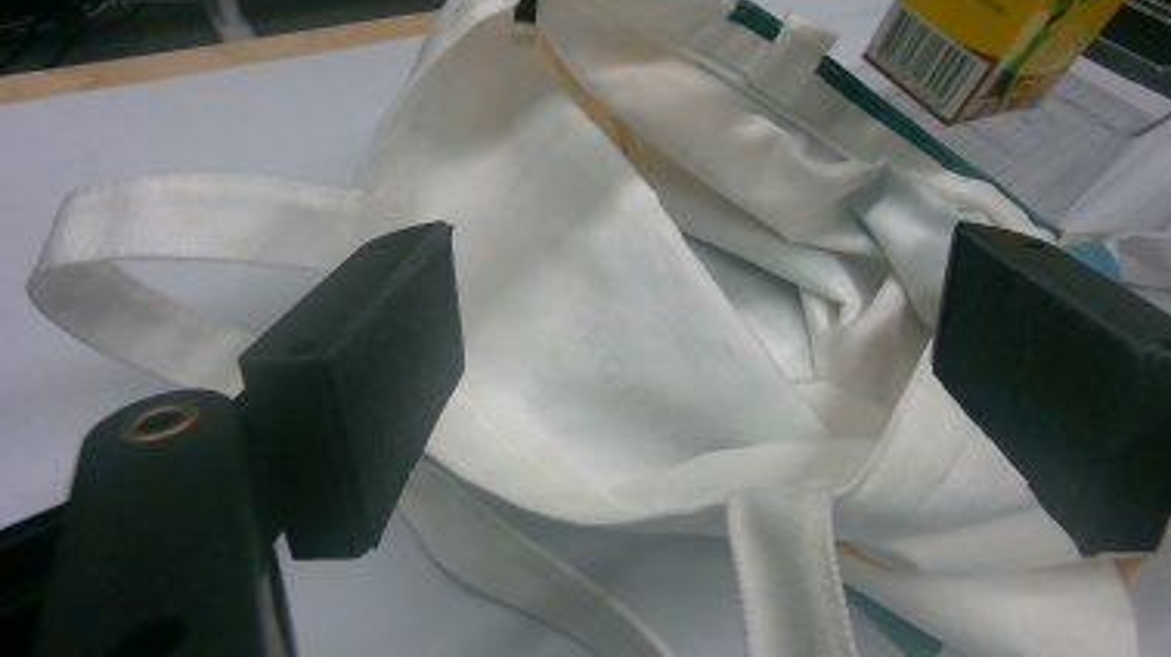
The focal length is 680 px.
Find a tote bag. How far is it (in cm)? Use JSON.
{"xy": [704, 209], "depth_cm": 31.5}
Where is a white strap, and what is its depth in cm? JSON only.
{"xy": [782, 525], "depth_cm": 13.5}
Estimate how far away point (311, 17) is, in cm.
159.0
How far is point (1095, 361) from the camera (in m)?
0.08
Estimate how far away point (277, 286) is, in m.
0.28
